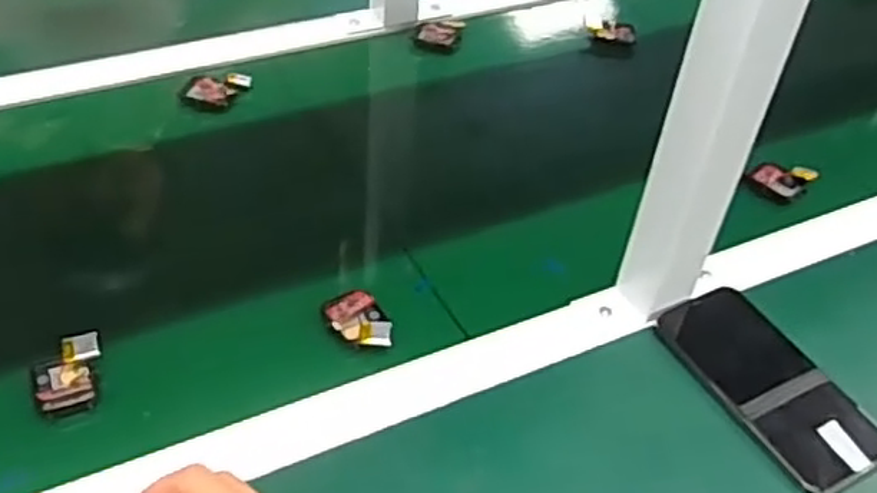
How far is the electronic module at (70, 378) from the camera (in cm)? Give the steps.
Endpoints: (66, 335), (66, 415)
Real size ≈ 5.0 cm
Apparent size = 415 − 335 = 80 px
Focal length ≈ 880 px
Distance = focal length × real size ÷ apparent size = 880 × 5.0 ÷ 80 = 55.0 cm
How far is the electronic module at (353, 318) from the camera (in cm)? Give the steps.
Endpoints: (325, 320), (391, 320)
Real size ≈ 4.5 cm
Apparent size = 391 − 325 = 66 px
Distance = focal length × real size ÷ apparent size = 880 × 4.5 ÷ 66 = 60.0 cm
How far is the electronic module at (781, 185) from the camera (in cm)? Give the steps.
Endpoints: (745, 174), (811, 182)
Real size ≈ 5.7 cm
Apparent size = √((811 − 745)² + (182 − 174)²) = 66 px
Distance = focal length × real size ÷ apparent size = 880 × 5.7 ÷ 66 = 76.0 cm
